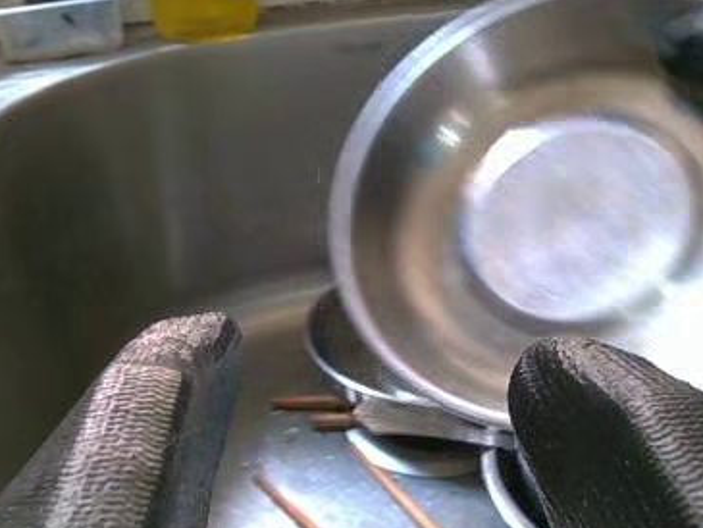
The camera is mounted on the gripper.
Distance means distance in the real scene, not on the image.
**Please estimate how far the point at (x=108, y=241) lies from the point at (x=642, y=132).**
~30.6 centimetres

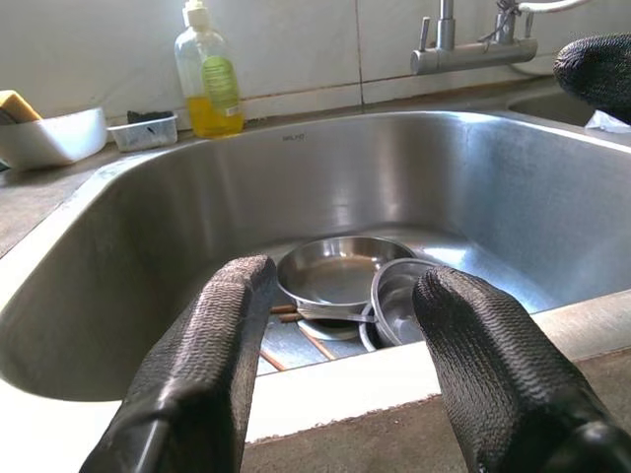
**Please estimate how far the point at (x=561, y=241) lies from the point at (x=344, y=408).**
~35.7 centimetres

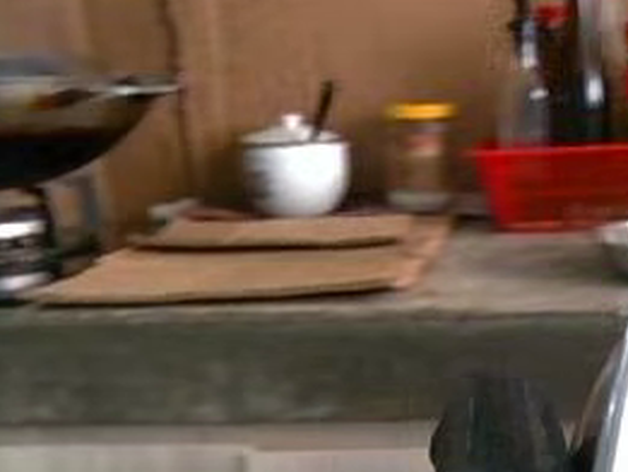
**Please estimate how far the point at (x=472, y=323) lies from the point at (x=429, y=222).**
~42.0 centimetres

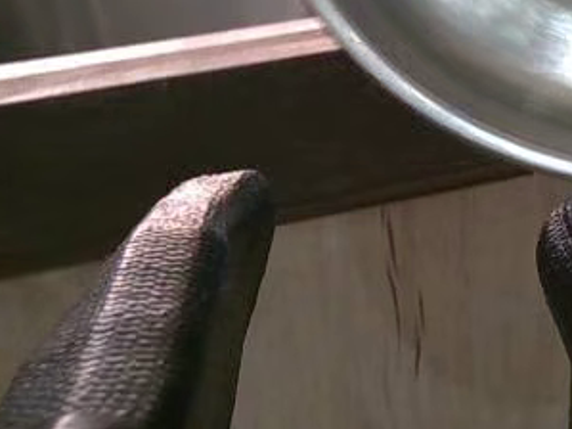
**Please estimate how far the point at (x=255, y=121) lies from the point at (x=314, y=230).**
~7.9 centimetres

